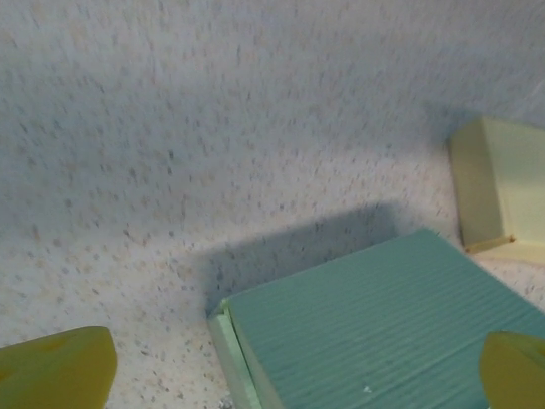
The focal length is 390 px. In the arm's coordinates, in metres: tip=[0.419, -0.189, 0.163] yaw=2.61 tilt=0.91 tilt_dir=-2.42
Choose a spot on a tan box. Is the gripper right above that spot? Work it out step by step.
Tan box: at (533, 186)
Spot straight below the gripper: (202, 354)
Gap right in the image ≈ 0.233 m
Gap up in the image ≈ 0.122 m
Image right, in the arm's axes = (cos(yaw), sin(yaw)) = (cos(2.61), sin(2.61)) = (-0.862, 0.507)
Image up, in the arm's axes = (-sin(yaw), cos(yaw)) = (-0.507, -0.862)
Move = gap right * image right + gap up * image up = 0.233 * (-0.862, 0.507) + 0.122 * (-0.507, -0.862) = (-0.263, 0.013) m
New position = tip + move = (0.419, -0.189) + (-0.263, 0.013) = (0.156, -0.176) m
Distance to move = sqrt((-0.263)^2 + 0.013^2) = 0.263 m
Lined up (within 0.02 m)? 0.263 >= 0.02, so no
